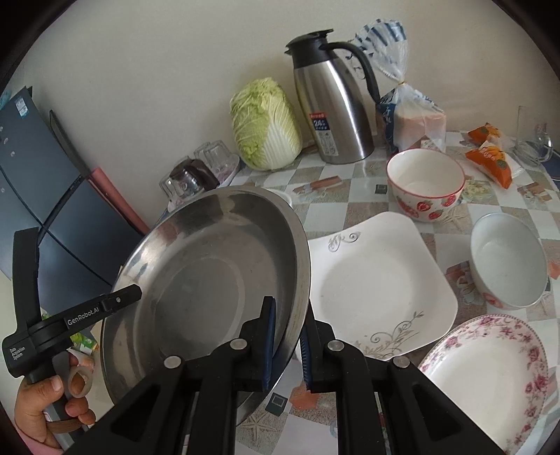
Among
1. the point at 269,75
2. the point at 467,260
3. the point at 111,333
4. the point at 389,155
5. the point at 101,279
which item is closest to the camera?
the point at 111,333

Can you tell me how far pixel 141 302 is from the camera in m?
0.191

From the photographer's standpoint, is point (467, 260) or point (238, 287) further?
point (467, 260)

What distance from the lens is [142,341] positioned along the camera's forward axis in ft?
0.551

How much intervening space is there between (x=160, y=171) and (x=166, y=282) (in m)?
0.876

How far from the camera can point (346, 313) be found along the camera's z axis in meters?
0.220

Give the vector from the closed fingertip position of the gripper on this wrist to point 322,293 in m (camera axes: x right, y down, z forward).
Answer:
(0.045, 0.019, 0.118)

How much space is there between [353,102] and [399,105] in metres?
0.087

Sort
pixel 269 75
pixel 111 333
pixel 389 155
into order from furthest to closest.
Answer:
1. pixel 269 75
2. pixel 389 155
3. pixel 111 333

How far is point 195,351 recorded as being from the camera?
150 millimetres

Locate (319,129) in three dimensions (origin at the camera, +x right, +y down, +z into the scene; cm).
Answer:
(6.8, -22.6, 36.7)

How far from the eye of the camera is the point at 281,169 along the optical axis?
1.597 ft

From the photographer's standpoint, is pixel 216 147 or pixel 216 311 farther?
pixel 216 147

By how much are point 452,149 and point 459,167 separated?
174mm

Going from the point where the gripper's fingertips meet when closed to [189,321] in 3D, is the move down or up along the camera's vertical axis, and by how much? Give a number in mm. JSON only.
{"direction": "down", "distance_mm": 28}

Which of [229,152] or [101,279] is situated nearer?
[229,152]

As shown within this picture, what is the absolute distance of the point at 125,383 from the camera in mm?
129

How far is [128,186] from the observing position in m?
1.041

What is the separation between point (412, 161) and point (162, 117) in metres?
0.787

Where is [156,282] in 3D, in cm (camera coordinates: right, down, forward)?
(-13.9, 3.9, 20.2)

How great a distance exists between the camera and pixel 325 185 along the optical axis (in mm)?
380

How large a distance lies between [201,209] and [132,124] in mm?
854

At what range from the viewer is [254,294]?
15.7 cm

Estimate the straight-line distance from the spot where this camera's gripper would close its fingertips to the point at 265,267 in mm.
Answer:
43

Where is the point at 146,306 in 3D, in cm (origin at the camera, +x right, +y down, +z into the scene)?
(-14.7, 6.4, 19.0)

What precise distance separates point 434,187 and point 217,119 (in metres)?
0.607

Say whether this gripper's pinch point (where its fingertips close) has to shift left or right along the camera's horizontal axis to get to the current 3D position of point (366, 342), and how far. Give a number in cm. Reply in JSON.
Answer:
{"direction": "right", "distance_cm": 8.2}
